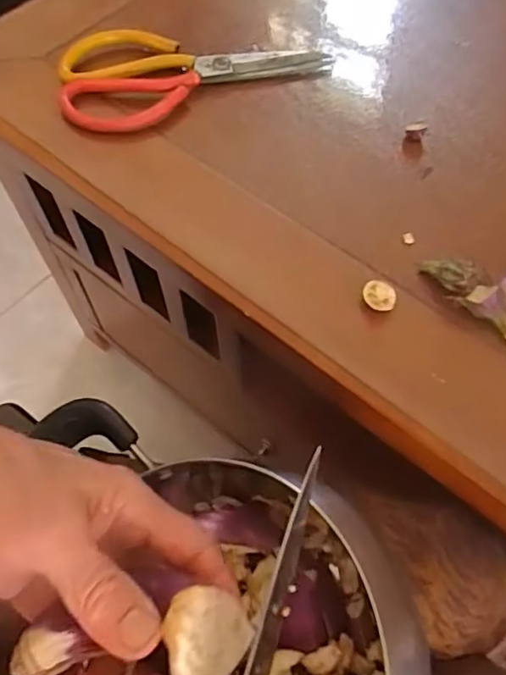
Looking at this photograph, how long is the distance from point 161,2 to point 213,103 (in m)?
0.152

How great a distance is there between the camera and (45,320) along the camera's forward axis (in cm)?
93.4

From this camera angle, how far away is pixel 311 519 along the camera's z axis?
34.3 centimetres

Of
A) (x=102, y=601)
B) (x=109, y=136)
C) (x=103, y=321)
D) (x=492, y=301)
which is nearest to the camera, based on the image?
(x=102, y=601)

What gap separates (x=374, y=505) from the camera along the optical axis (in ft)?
1.192

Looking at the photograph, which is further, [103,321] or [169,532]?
[103,321]

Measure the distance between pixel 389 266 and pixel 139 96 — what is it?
24.5cm

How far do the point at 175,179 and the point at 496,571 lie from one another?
384 millimetres

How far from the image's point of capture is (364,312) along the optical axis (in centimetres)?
37.0

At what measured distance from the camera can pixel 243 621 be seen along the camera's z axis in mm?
226

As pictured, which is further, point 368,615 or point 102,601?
point 368,615

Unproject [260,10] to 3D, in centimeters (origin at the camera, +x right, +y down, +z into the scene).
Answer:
(0.7, -29.6, 50.6)

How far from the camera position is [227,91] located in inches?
18.18

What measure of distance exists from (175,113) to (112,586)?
0.353 m

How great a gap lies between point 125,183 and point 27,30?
6.26 inches

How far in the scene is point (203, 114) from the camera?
45.2cm

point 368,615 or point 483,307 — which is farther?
point 483,307

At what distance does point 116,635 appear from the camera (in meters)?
0.203

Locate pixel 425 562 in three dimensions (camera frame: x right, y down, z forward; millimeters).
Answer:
(98, 127, 339)

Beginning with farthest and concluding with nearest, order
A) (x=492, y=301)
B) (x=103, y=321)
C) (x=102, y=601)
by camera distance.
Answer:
(x=103, y=321) > (x=492, y=301) > (x=102, y=601)

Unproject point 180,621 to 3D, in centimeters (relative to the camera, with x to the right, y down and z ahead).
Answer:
(-2.5, 9.9, 21.2)

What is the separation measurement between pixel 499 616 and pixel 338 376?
166 mm

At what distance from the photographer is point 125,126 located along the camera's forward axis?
0.431 metres
